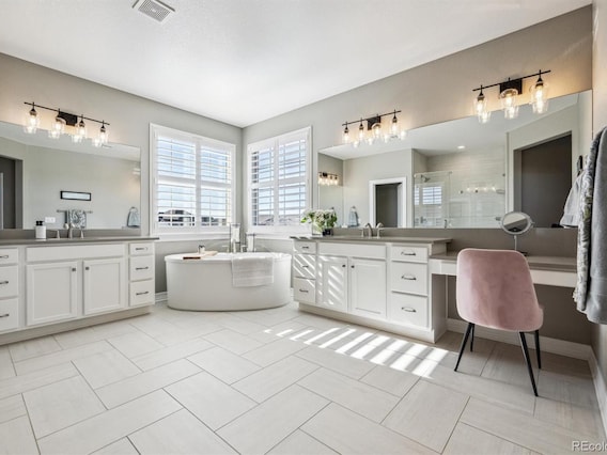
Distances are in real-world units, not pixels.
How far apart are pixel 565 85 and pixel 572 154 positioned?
0.56 m

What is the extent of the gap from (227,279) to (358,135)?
2381 mm

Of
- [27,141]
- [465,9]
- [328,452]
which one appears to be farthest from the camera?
[27,141]

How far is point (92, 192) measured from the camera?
11.4ft

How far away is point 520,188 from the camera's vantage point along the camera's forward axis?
262cm

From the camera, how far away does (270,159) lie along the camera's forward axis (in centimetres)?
475

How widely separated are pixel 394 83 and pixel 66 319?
13.8ft

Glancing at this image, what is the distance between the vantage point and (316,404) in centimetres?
178

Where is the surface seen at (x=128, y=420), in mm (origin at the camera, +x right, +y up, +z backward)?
(-956, -1054, -1616)

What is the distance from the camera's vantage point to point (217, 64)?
3.12 m

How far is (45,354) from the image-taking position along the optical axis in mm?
2450

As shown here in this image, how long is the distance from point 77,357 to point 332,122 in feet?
11.9

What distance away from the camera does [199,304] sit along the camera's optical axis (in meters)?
3.62

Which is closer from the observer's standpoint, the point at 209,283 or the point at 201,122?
the point at 209,283

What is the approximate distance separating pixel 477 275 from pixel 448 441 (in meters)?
1.07

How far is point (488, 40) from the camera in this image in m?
2.74

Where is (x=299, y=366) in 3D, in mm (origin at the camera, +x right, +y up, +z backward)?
(-30, -1043, -2232)

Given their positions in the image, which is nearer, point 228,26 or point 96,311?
point 228,26

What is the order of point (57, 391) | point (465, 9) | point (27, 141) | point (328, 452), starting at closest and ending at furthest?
1. point (328, 452)
2. point (57, 391)
3. point (465, 9)
4. point (27, 141)

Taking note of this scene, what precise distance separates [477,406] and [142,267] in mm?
3404

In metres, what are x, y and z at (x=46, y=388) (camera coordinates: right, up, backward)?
(-1.69, -1.05, -1.93)

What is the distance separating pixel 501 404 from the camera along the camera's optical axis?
1.79 meters
